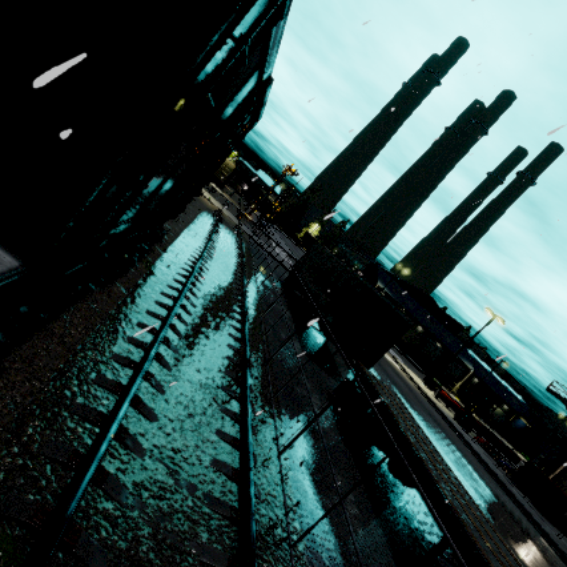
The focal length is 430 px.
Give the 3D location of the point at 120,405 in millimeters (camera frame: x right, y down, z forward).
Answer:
(-2079, 1562, 5263)

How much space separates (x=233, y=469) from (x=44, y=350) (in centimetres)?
309

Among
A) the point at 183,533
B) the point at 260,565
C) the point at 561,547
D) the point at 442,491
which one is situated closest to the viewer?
the point at 183,533

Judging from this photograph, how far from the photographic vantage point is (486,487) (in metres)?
23.6

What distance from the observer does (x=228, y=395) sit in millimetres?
8157

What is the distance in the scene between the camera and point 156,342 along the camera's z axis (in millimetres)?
7111

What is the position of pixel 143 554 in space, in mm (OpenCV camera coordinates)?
(-1346, 2594, 3959)

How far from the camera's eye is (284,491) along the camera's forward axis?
22.5ft

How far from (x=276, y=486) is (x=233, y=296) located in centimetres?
873

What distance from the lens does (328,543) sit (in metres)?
6.89

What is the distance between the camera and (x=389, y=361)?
1656 inches

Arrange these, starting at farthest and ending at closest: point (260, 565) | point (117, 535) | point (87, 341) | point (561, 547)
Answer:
1. point (561, 547)
2. point (87, 341)
3. point (260, 565)
4. point (117, 535)

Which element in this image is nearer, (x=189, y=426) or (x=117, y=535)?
(x=117, y=535)

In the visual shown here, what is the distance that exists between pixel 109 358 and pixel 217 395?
2.33 meters

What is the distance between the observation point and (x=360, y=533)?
337 inches

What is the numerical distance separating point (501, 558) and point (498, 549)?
403mm

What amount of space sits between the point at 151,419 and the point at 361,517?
6014mm

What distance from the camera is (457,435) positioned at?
109ft

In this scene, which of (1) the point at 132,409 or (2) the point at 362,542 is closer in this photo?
(1) the point at 132,409

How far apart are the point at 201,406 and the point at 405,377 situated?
120 ft

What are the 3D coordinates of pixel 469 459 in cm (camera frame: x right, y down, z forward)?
(1152, 1113, 2744)

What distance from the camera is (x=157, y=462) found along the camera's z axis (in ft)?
16.8

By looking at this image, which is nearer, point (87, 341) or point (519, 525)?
point (87, 341)
